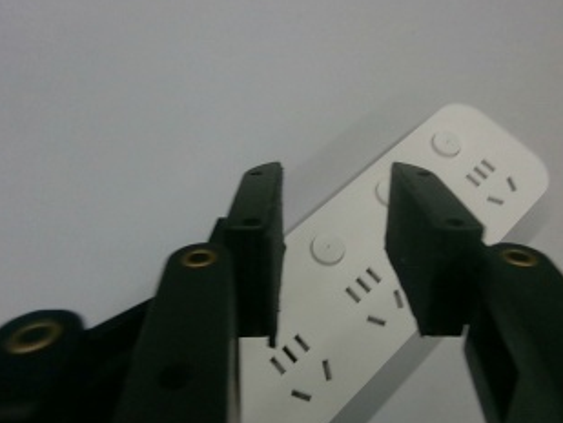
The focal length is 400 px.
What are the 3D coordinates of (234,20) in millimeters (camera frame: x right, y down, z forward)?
(-32, -133, 279)

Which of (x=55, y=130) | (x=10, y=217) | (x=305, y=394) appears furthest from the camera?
(x=55, y=130)

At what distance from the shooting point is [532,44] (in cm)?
26.7

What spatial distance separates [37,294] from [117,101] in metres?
0.120

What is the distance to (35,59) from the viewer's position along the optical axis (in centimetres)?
26.5

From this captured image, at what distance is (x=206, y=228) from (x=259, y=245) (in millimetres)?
134

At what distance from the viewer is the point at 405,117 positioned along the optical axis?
24.2 cm

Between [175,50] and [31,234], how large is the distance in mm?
143

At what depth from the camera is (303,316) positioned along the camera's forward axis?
16.3cm

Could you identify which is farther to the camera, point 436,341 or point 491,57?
point 491,57

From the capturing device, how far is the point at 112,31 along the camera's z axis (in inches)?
10.81

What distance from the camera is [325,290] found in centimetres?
16.7

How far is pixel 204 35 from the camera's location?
273 millimetres

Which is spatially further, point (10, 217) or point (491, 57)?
point (491, 57)

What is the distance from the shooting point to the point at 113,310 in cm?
19.6

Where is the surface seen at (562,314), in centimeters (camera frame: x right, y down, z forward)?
(4.5, 1.6, 5.9)

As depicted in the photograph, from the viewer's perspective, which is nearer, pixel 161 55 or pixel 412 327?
pixel 412 327

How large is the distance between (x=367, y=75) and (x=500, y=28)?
112 millimetres

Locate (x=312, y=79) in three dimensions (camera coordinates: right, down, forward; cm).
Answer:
(2.1, -8.6, 25.6)

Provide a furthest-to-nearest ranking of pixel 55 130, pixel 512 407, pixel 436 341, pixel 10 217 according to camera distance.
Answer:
pixel 55 130 > pixel 10 217 > pixel 436 341 > pixel 512 407

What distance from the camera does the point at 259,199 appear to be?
0.313ft

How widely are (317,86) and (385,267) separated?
0.135m

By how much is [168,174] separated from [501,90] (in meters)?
0.218
